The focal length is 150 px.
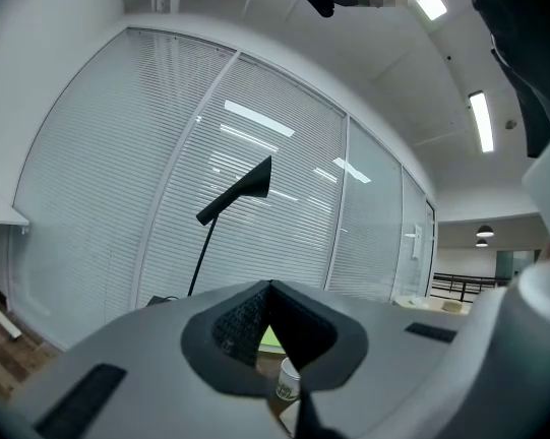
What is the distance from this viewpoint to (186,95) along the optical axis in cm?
61.9

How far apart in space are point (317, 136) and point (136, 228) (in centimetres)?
121.8

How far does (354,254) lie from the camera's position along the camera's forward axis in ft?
3.626

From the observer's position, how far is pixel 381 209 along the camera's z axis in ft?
4.243

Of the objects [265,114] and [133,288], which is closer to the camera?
[133,288]

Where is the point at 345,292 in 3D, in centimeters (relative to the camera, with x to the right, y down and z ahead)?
(53.3, 55.7, 106.7)

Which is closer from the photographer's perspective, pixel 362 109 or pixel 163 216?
pixel 163 216

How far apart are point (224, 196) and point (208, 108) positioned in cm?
62.8

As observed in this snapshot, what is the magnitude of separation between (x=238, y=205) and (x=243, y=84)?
2.619 ft

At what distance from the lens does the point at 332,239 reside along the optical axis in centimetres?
101.6

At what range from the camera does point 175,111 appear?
60.3cm

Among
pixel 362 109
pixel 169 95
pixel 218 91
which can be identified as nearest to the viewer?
pixel 169 95

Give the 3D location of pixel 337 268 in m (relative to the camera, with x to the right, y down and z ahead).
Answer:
(0.435, 0.350, 1.024)

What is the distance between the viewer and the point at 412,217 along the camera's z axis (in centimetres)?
165.6

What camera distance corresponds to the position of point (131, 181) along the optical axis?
0.533m

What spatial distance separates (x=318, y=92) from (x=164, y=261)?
5.079 ft

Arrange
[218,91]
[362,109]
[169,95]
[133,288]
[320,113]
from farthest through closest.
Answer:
[362,109]
[320,113]
[218,91]
[169,95]
[133,288]

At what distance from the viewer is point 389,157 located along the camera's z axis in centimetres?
144.9

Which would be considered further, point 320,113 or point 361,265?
point 361,265

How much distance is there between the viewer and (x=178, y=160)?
25.06 inches

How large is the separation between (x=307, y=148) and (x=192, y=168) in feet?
2.363

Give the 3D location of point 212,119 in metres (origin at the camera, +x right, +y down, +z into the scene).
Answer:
(-0.337, -0.546, 0.701)

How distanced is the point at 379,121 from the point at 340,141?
95.4 centimetres
